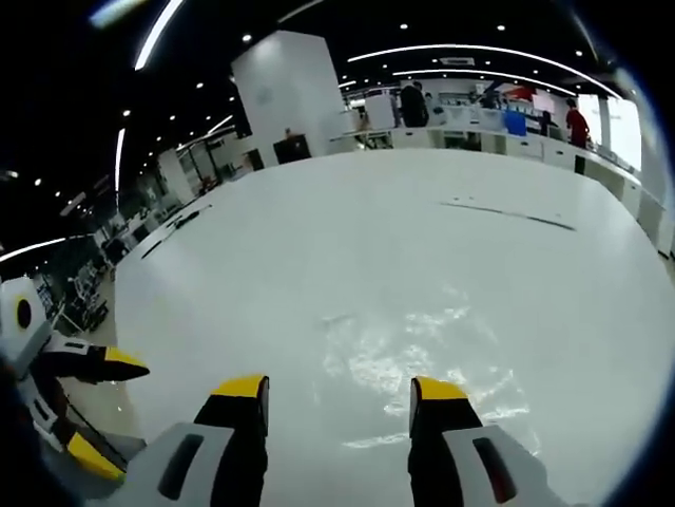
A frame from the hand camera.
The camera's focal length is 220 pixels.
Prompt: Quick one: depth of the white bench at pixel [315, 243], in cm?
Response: About 37.1 cm from the camera.

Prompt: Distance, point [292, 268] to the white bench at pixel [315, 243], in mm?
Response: Estimated: 68 mm.

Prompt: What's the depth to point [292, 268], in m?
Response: Around 0.328 m.

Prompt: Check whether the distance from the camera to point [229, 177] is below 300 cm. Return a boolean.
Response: False

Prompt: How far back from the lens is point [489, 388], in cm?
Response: The depth is 13.2 cm.

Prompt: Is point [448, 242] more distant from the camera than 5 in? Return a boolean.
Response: True

